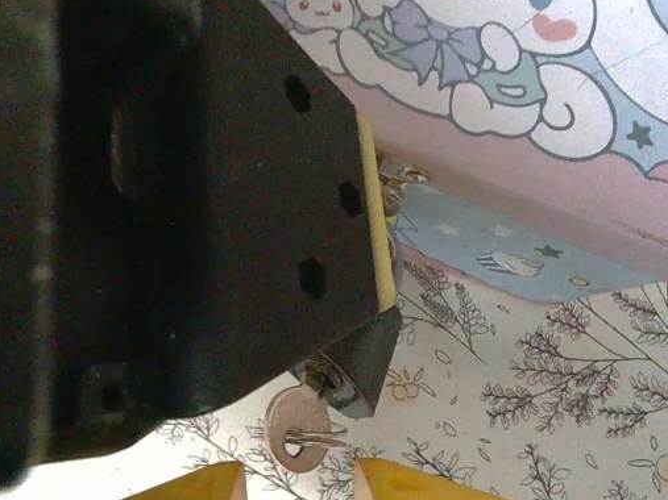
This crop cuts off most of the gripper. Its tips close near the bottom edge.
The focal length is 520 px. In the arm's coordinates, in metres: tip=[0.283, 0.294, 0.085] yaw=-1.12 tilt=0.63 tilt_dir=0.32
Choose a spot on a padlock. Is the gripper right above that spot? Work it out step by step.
Padlock: pixel (360, 359)
Spot straight below the gripper: (279, 444)
Error right in the picture ≈ 0.013 m
Error up in the picture ≈ 0.023 m
Picture right, in the arm's axes = (cos(yaw), sin(yaw)) = (cos(-1.12), sin(-1.12)) = (0.436, -0.900)
Picture up, in the arm's axes = (-sin(yaw), cos(yaw)) = (0.900, 0.436)
Move = error right * picture right + error up * picture up = 0.013 * (0.436, -0.900) + 0.023 * (0.900, 0.436) = (0.026, -0.002) m
Target = tip + move = (0.283, 0.294) + (0.026, -0.002) = (0.309, 0.292) m
Length of the move = sqrt(0.026^2 + (-0.002)^2) = 0.026 m
Lined up (within 0.02 m)? 0.026 >= 0.02, so no
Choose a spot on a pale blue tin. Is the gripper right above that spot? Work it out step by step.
Pale blue tin: pixel (555, 146)
Spot straight below the gripper: (279, 444)
Error right in the picture ≈ 0.052 m
Error up in the picture ≈ 0.065 m
Picture right, in the arm's axes = (cos(yaw), sin(yaw)) = (cos(-1.12), sin(-1.12)) = (0.436, -0.900)
Picture up, in the arm's axes = (-sin(yaw), cos(yaw)) = (0.900, 0.436)
Move = error right * picture right + error up * picture up = 0.052 * (0.436, -0.900) + 0.065 * (0.900, 0.436) = (0.081, -0.018) m
Target = tip + move = (0.283, 0.294) + (0.081, -0.018) = (0.364, 0.276) m
Length of the move = sqrt(0.081^2 + (-0.018)^2) = 0.083 m
Lined up (within 0.02 m)? 0.083 >= 0.02, so no
